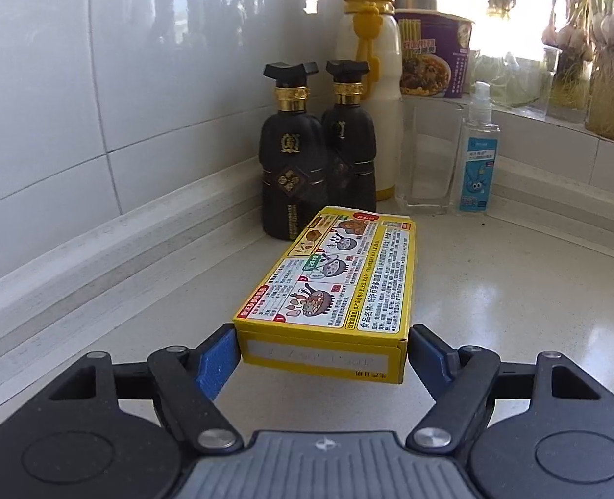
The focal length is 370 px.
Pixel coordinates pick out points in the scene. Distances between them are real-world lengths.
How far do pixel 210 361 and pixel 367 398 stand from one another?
109 mm

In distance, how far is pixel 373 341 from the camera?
113 millimetres

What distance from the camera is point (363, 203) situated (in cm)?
28.1

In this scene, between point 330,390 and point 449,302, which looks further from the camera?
point 449,302

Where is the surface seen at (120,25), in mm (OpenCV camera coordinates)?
(-119, -140, 173)

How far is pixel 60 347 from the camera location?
18.5 cm

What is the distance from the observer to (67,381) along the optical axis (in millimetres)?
73

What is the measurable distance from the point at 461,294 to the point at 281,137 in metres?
0.176

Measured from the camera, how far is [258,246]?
29.0 centimetres

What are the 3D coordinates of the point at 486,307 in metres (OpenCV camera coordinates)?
(0.130, 0.042, 0.237)

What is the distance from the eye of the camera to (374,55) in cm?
25.1

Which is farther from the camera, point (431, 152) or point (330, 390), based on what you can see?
point (431, 152)

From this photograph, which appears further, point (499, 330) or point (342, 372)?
point (499, 330)

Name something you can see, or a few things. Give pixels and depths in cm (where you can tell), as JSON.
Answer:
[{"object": "glass", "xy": [430, 159]}, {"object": "small spray bottle", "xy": [477, 159], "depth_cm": 29.2}, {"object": "white counter", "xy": [523, 306], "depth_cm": 23.3}, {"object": "yellow printed carton", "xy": [337, 286], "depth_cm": 13.8}]

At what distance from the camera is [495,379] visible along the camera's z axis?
0.260 feet

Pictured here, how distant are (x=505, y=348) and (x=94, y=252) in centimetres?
26.7

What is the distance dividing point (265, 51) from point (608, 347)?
35.3 cm

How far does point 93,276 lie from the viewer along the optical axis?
0.655ft
